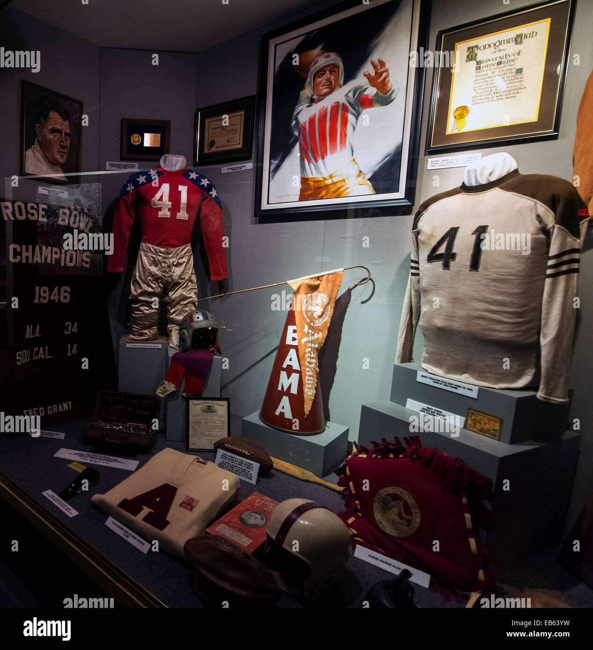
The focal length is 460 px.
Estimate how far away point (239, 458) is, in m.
1.646
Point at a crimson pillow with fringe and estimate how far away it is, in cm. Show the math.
Location: (420, 513)
Edge pixels: (352, 451), (494, 578)
Size in the image = √((494 − 352)² + (578 − 451)²) = 191 px
Actual size ≈ 51.7 cm
Distance = focal length × actual size / size in the image = 460 × 51.7 / 191 = 124.5 cm
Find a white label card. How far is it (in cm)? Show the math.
Location: (97, 459)
Edge pixels: (55, 452), (137, 465)
Size in the image = √((137 − 55)² + (465 − 452)²) = 83 px
Actual size ≈ 31.1 cm
Distance = focal length × actual size / size in the image = 460 × 31.1 / 83 = 172.4 cm
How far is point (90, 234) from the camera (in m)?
2.041
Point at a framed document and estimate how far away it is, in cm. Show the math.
Location: (224, 132)
Edge pixels: (199, 163), (254, 95)
Size in the image = √((254 − 199)² + (163 − 95)²) = 87 px
Actual size ≈ 41.4 cm
Distance = focal length × actual size / size in the image = 460 × 41.4 / 87 = 218.9 cm
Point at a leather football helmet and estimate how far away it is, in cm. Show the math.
Location: (305, 546)
Edge pixels: (299, 498), (312, 597)
Size in the image = √((312 − 299)² + (597 − 498)²) = 100 px
Actual size ≈ 24.5 cm
Distance = focal length × actual size / size in the image = 460 × 24.5 / 100 = 112.7 cm
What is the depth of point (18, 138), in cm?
181.2
